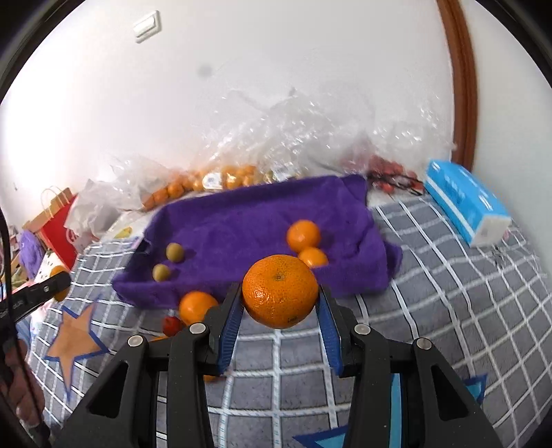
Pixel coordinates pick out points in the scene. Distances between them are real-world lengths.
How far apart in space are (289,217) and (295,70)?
1.131 feet

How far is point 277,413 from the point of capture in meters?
0.119

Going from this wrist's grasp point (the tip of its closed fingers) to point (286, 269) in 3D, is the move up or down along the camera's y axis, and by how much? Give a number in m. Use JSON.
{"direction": "up", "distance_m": 0.019}

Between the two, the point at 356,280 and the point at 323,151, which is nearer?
the point at 356,280

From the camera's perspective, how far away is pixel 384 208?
30.2cm

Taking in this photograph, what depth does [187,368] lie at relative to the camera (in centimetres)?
5.3

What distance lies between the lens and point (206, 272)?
257 mm

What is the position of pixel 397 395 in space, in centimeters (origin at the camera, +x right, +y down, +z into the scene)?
(9.1, 12.5, 11.0)

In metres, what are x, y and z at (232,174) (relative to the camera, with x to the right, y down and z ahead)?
(-0.102, -0.126, 0.427)

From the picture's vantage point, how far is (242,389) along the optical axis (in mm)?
141

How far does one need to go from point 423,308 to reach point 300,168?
1.033 ft

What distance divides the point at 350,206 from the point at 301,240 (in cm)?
8.2

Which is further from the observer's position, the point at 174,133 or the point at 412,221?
the point at 174,133

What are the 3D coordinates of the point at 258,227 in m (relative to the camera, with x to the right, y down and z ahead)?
(-0.032, -0.010, 0.312)

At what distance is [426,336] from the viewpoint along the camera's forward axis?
0.461 ft

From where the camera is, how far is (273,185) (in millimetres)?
357

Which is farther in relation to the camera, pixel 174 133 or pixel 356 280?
pixel 174 133

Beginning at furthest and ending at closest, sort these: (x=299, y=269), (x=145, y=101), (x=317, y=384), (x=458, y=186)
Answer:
(x=145, y=101) → (x=458, y=186) → (x=317, y=384) → (x=299, y=269)

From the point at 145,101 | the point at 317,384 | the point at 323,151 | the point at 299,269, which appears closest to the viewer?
the point at 299,269

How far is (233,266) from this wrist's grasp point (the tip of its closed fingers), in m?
0.141

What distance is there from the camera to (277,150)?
0.391 meters

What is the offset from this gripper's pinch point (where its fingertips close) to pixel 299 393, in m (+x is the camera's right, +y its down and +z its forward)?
(0.014, 0.088, 0.004)

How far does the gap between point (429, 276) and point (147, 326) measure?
0.324 meters

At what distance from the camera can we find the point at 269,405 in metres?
0.127

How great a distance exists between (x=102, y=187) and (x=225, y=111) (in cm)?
31.1

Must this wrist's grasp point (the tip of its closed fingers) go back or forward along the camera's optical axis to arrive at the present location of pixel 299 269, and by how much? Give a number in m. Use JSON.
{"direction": "back", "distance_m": 0.020}

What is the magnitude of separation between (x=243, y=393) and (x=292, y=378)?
0.043 meters
